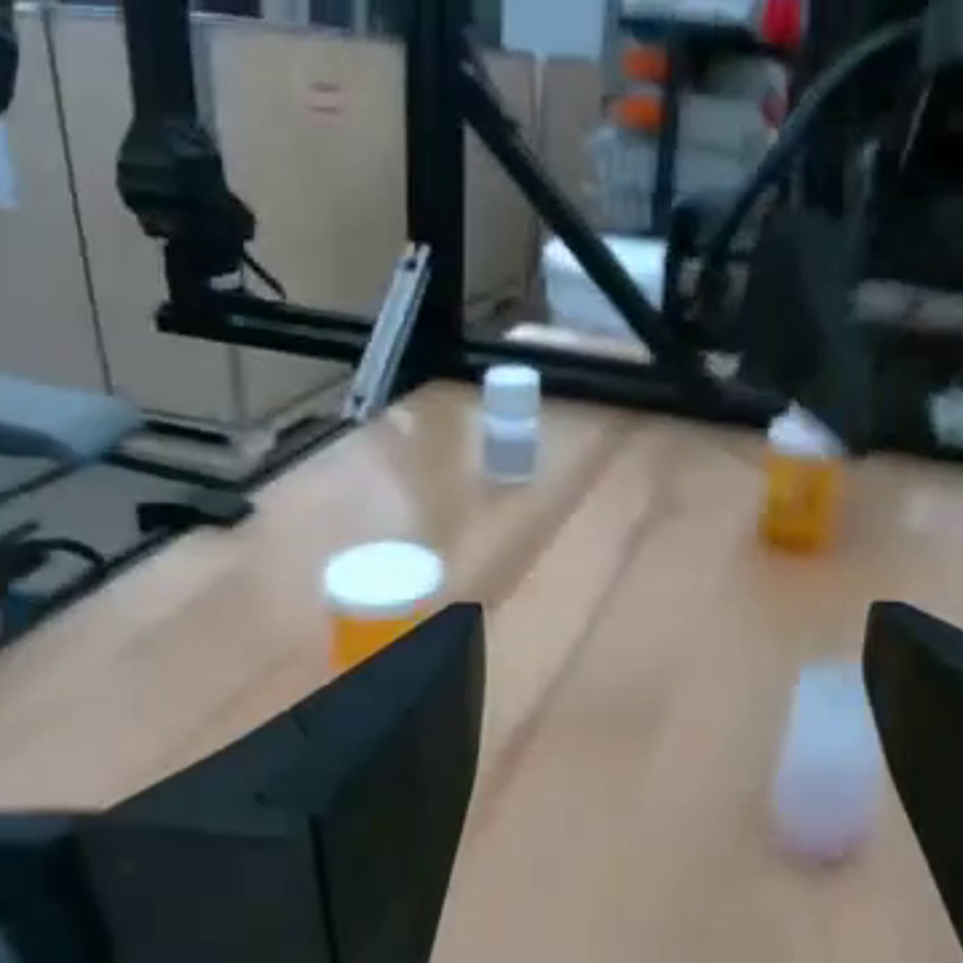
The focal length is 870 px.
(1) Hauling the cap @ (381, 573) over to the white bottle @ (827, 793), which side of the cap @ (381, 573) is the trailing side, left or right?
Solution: left
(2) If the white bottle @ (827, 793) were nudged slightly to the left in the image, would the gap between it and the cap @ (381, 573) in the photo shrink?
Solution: yes
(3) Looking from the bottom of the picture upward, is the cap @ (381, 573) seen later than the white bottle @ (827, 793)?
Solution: yes
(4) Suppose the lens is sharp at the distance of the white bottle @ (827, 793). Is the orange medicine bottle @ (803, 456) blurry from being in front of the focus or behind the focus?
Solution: behind the focus
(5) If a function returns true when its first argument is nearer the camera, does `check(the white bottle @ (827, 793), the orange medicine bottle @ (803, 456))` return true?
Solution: yes
